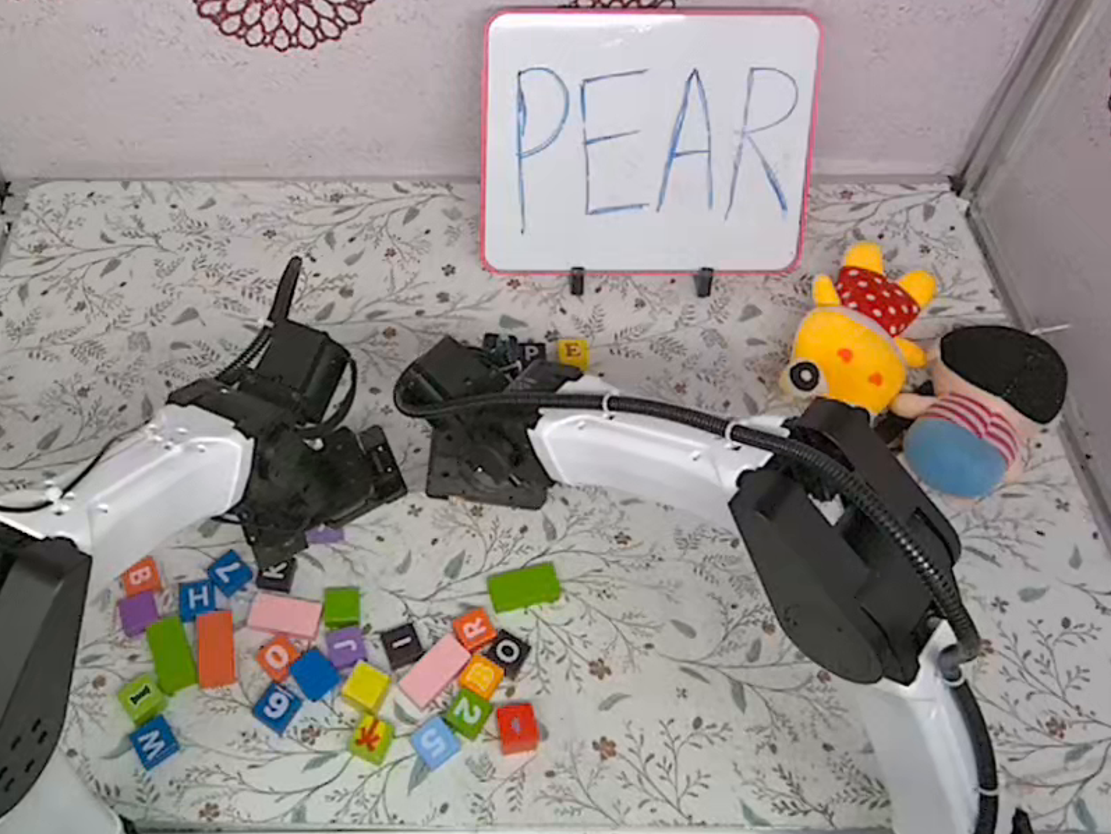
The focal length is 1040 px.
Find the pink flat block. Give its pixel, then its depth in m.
(293, 614), 0.911 m
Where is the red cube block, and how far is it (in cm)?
(519, 728), 82.2 cm
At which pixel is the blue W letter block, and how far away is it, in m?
(154, 742), 0.823 m
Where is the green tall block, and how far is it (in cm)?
(172, 649), 87.8 cm
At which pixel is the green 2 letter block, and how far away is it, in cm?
(467, 713), 84.0 cm
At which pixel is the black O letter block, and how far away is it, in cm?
(508, 649), 87.3 cm
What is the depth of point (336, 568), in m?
0.934
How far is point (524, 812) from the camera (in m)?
0.808
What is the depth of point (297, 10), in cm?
110.4
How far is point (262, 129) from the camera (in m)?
1.223
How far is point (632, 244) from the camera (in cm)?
111.3
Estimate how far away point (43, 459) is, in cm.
100.6
